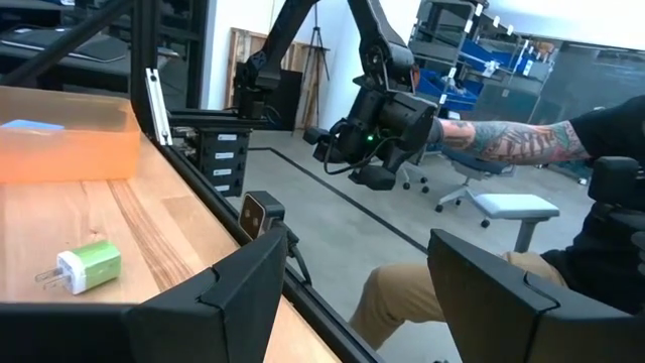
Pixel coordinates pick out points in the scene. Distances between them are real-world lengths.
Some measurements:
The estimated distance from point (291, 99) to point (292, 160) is 0.99 m.
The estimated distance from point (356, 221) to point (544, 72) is 3.47 m.
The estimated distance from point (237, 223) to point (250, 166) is 2.55 m.
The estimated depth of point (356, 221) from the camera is 2.35 m.
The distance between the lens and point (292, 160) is 3.21 m.
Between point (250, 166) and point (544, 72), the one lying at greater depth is point (544, 72).
